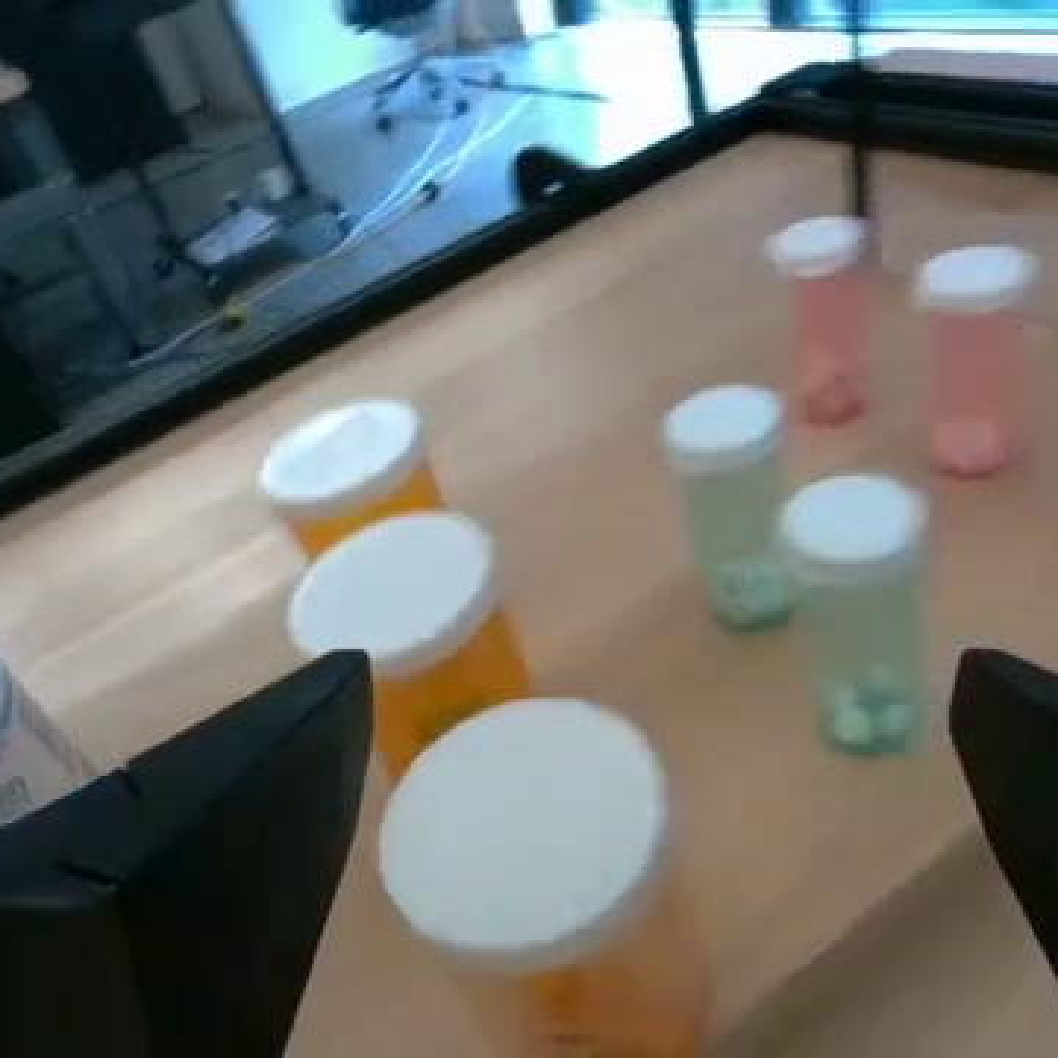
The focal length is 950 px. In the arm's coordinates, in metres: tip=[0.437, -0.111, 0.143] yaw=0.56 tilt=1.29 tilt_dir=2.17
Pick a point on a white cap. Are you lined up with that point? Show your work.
White cap: pixel (530, 803)
Where the gripper would land if it went straight down: (677, 887)
Error right in the picture ~ -0.020 m
Error up in the picture ~ 0.015 m
Picture right, in the arm's axes = (cos(yaw), sin(yaw)) = (cos(0.56), sin(0.56)) = (0.847, 0.531)
Picture up, in the arm's axes = (-sin(yaw), cos(yaw)) = (-0.531, 0.847)
Move = error right * picture right + error up * picture up = -0.020 * (0.847, 0.531) + 0.015 * (-0.531, 0.847) = (-0.025, 0.002) m
Target = tip + move = (0.437, -0.111) + (-0.025, 0.002) = (0.412, -0.109) m
Length of the move = sqrt((-0.025)**2 + 0.002**2) = 0.025 m
Lined up (within 0.02 m)? 0.025 >= 0.02, so no
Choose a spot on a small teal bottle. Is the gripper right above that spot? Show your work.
Small teal bottle: pixel (850, 515)
Where the gripper would land if it went straight down: (677, 887)
Error right in the picture ~ 0.042 m
Error up in the picture ~ 0.074 m
Picture right, in the arm's axes = (cos(yaw), sin(yaw)) = (cos(0.56), sin(0.56)) = (0.847, 0.531)
Picture up, in the arm's axes = (-sin(yaw), cos(yaw)) = (-0.531, 0.847)
Move = error right * picture right + error up * picture up = 0.042 * (0.847, 0.531) + 0.074 * (-0.531, 0.847) = (-0.004, 0.085) m
Target = tip + move = (0.437, -0.111) + (-0.004, 0.085) = (0.433, -0.026) m
Length of the move = sqrt((-0.004)**2 + 0.085**2) = 0.085 m
Lined up (within 0.02 m)? 0.085 >= 0.02, so no
